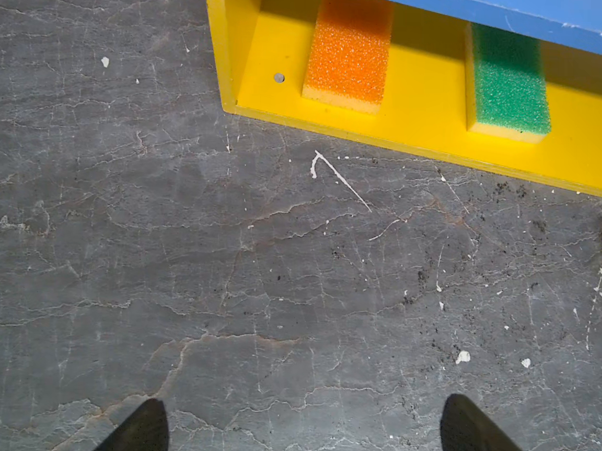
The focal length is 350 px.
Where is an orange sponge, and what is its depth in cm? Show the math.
Pixel: (350, 48)
Endpoints: (312, 42), (387, 57)
Apparent size = √((387 − 312)² + (57 − 42)²) = 76 px
True size ≈ 6.8 cm
Depth = focal length × true size / apparent size = 350 × 6.8 / 76 = 31.3 cm
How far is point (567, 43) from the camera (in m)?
0.198
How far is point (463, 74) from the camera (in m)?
0.343
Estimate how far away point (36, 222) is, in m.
0.263
